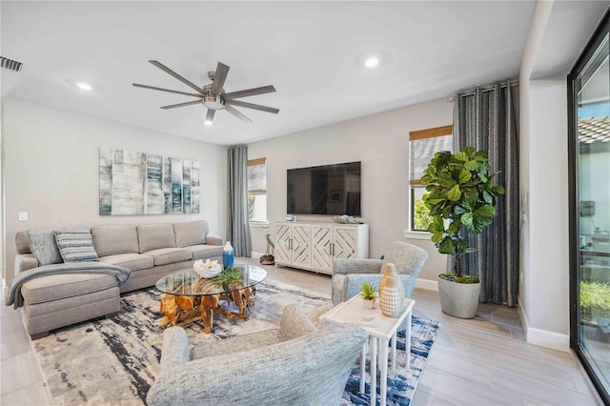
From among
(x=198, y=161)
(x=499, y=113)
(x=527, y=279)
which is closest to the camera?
(x=527, y=279)

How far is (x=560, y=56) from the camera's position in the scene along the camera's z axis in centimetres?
195

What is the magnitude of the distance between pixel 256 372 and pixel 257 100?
3.47 meters

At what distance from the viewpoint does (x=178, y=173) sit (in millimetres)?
5203

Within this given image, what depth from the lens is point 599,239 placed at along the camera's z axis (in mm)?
1754

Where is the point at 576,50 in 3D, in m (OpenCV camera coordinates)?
(1.97, -1.10, 1.88)

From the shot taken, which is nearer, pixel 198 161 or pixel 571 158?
pixel 571 158

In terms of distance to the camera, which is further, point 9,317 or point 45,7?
point 9,317

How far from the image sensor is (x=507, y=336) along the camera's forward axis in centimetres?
238

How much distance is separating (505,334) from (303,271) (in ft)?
9.82

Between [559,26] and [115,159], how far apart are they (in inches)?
218

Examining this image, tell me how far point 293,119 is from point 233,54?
194cm

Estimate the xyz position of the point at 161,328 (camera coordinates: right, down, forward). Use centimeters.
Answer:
(-140, 122, 253)

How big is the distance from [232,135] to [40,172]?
2941 mm

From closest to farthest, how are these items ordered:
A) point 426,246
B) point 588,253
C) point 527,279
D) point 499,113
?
point 588,253 → point 527,279 → point 499,113 → point 426,246

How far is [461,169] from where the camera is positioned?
273cm

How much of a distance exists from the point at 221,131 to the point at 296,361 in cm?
494

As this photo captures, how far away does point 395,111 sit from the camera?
3.96 metres

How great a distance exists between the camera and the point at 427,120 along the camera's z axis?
145 inches

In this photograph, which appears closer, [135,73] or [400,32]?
[400,32]

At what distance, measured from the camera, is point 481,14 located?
6.56 ft

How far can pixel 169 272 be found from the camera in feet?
12.8

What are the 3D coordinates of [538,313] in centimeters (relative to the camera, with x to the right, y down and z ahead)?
(202, 95, 225)
